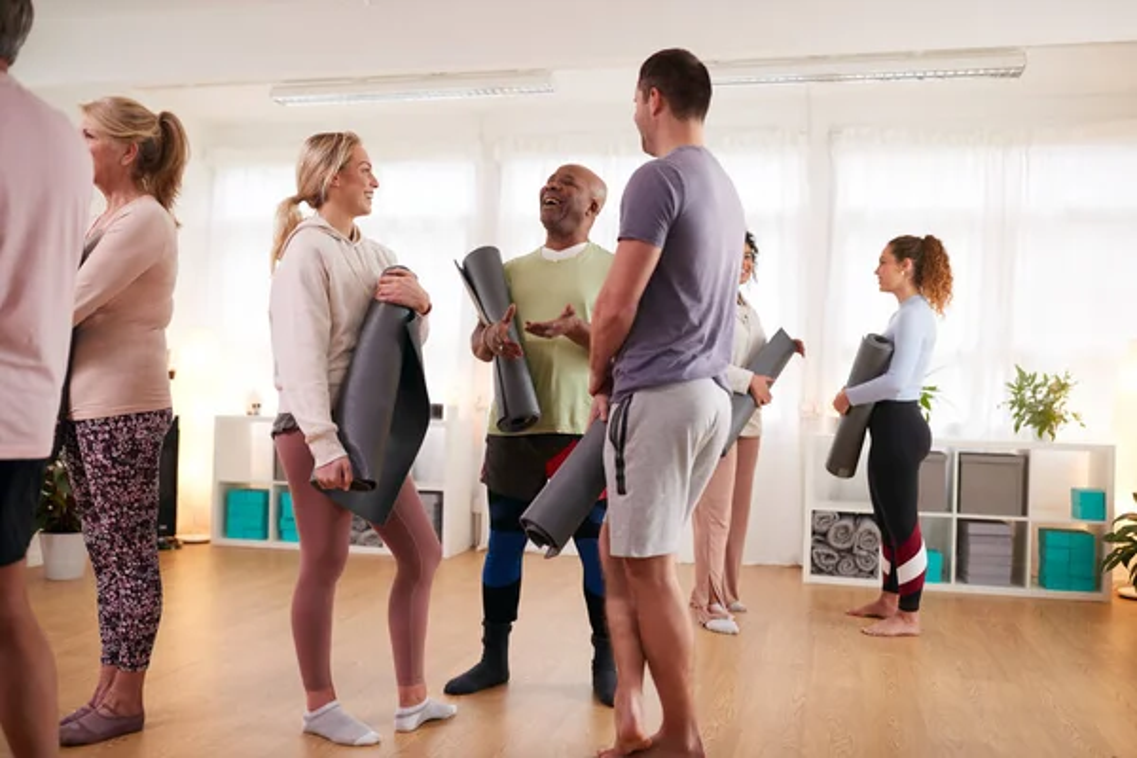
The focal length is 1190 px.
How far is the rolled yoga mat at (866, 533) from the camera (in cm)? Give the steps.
Endpoints: (866, 515), (866, 555)
Actual span ≈ 19.4 cm
Apparent span = 555 - 515 = 40 px
Depth = focal length × actual span / apparent span = 1190 × 19.4 / 40 = 577.1 cm
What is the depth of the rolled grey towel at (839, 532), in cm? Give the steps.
Endpoints: (841, 516), (841, 550)
Actual span ≈ 16.7 cm
Apparent span = 550 - 516 = 34 px
Depth = focal length × actual span / apparent span = 1190 × 16.7 / 34 = 584.5 cm
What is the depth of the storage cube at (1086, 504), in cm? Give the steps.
Endpoints: (1070, 504), (1106, 504)
Actual span ≈ 16.9 cm
Apparent span = 1106 - 1070 = 36 px
Depth = focal length × actual span / apparent span = 1190 × 16.9 / 36 = 558.6 cm
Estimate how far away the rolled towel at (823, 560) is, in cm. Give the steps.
Endpoints: (823, 542), (823, 575)
Actual span ≈ 16.3 cm
Apparent span = 575 - 542 = 33 px
Depth = focal length × actual span / apparent span = 1190 × 16.3 / 33 = 587.8 cm
